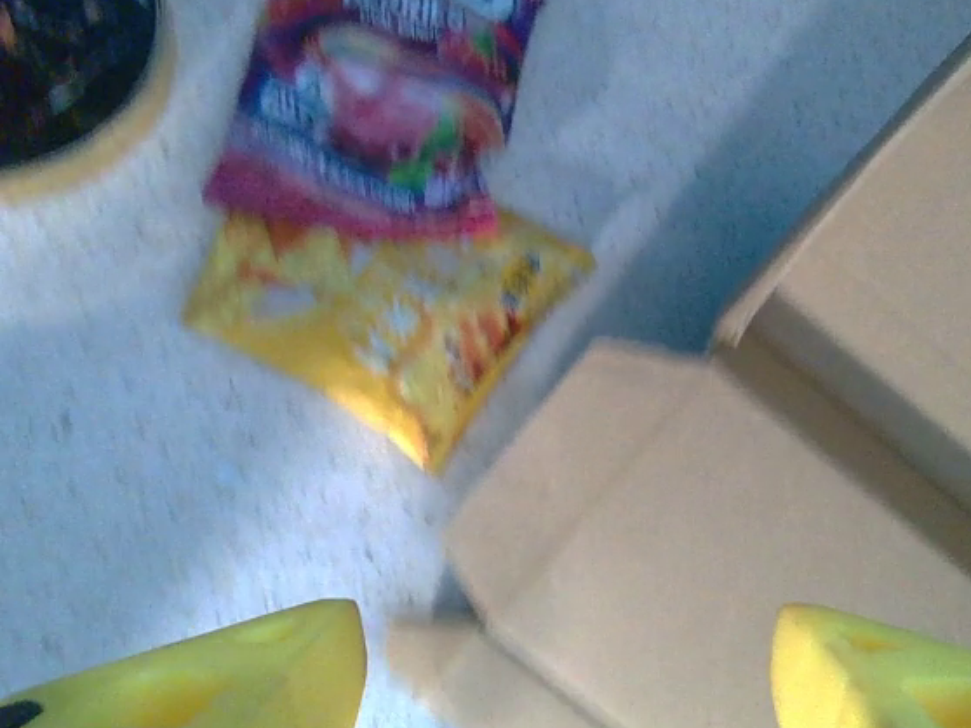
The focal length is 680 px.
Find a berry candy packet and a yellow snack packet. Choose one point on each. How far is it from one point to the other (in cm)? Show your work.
Berry candy packet: at (380, 87), depth: about 28.9 cm
Yellow snack packet: at (408, 330), depth: about 29.9 cm
Offset in the image plane: about 10.3 cm
Depth offset = 29.9 - 28.9 = 1.0 cm
Total distance = sqrt(offset in the image plane^2 + depth offset^2) = sqrt(10.3^2 + 1.0^2) = 10.3 cm
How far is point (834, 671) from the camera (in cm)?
7.3
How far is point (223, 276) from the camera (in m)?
0.29
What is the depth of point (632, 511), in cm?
29.7
